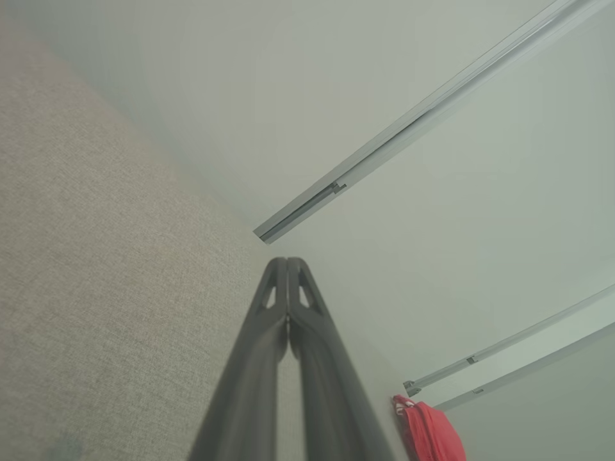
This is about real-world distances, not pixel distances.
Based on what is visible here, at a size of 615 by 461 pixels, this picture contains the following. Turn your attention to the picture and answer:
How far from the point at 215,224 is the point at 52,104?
0.626ft

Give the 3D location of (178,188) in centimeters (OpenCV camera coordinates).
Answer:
(-14.7, -4.8, 35.1)

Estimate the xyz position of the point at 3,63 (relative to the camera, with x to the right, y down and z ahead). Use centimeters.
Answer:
(-25.0, -13.9, 23.8)

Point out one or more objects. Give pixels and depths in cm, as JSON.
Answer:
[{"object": "garment", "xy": [430, 432], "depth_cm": 46.6}]

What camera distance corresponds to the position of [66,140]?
243 millimetres

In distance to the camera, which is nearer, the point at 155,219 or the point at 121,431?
the point at 121,431

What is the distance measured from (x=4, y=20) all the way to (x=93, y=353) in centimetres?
33.9

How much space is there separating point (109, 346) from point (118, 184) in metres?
0.148

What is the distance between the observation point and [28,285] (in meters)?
0.158

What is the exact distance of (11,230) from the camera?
16.6cm

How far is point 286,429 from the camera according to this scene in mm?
259

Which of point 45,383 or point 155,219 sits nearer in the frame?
point 45,383

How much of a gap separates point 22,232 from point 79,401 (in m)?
0.103

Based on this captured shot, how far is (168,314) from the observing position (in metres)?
0.228

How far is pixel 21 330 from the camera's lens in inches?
5.68

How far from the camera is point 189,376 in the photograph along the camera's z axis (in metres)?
0.213

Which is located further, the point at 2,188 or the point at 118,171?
the point at 118,171

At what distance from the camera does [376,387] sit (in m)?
0.536
